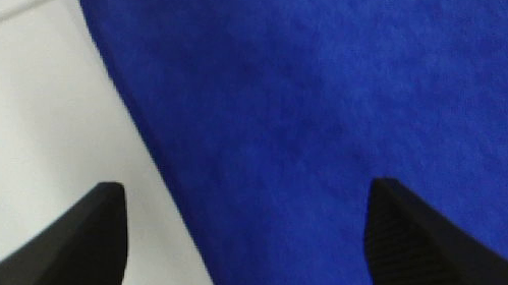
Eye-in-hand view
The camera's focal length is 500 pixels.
Operator: Lateral offset direction of the deep blue towel @ 376,30 relative to the TCP: left or right? Tell me briefly.
Robot: Right for the deep blue towel @ 376,30.
Operator: How far forward, along the gripper's axis, is the deep blue towel @ 376,30 from the tips of the jaws, in millimetres? Tell me briefly.
Robot: 166 millimetres or so.
